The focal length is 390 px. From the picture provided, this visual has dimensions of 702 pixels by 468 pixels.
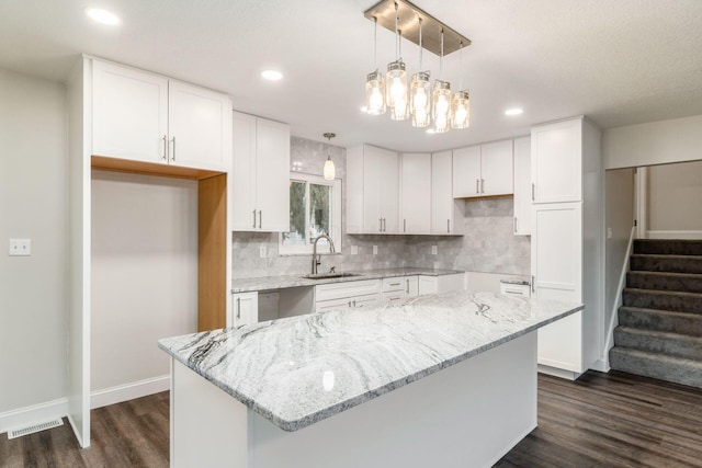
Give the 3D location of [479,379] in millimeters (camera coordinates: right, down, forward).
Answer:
(693, 785, 2117)

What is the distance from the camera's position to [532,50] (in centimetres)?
228

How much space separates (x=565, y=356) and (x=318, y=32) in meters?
3.48

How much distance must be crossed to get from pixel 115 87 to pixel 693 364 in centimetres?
511

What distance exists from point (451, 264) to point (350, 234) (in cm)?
144

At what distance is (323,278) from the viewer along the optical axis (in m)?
4.02

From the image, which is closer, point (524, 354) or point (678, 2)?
point (678, 2)

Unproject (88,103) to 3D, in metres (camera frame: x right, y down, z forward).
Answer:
(-1.59, -0.79, 2.38)

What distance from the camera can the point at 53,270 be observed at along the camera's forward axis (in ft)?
9.18

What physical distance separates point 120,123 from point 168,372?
2038mm

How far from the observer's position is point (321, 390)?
1.07 metres

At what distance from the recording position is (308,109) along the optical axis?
3336 mm

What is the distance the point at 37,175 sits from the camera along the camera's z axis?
2.73 m

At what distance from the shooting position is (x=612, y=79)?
268cm

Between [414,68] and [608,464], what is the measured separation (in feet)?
8.74

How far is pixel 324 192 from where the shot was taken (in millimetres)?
4602

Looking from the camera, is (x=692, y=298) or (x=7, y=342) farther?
(x=692, y=298)

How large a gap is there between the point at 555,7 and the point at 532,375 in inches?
86.2

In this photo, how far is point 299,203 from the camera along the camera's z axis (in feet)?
14.4

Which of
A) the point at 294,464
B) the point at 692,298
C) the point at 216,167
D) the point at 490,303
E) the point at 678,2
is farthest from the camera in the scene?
the point at 692,298

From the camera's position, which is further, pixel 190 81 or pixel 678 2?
pixel 190 81

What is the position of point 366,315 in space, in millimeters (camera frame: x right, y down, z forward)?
(82, 421, 2041)

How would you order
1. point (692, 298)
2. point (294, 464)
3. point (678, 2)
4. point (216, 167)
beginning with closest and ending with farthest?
point (294, 464), point (678, 2), point (216, 167), point (692, 298)
